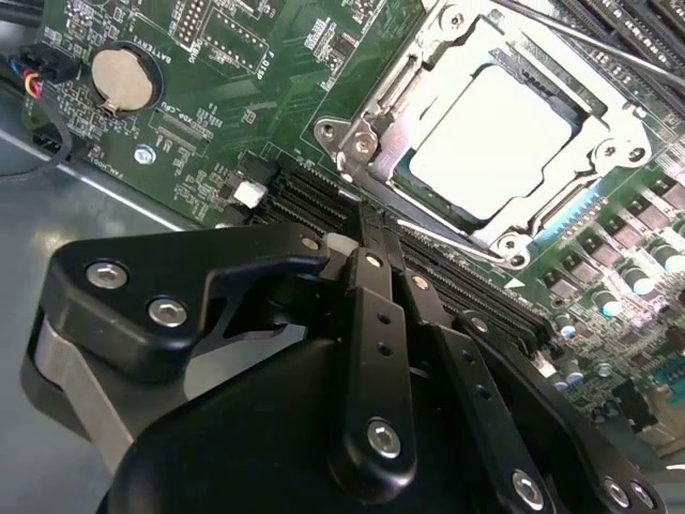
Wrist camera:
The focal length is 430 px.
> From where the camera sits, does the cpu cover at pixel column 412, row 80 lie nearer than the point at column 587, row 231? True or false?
True.
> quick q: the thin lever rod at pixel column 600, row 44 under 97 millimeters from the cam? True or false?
False.
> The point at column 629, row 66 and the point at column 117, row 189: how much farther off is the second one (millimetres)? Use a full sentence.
Behind the point at column 629, row 66, at a greater camera distance, sits the point at column 117, row 189, by 32 millimeters.
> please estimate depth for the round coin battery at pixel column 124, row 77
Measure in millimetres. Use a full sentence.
Looking through the camera, the round coin battery at pixel column 124, row 77 is about 138 millimeters away.
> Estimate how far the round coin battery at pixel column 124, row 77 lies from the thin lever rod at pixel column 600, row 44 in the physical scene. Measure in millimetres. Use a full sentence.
The distance of the thin lever rod at pixel column 600, row 44 from the round coin battery at pixel column 124, row 77 is about 151 millimeters.
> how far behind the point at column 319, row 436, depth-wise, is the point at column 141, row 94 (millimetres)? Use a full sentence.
The distance from the camera to the point at column 141, row 94 minus the distance to the point at column 319, row 436 comes out to 75 millimeters.
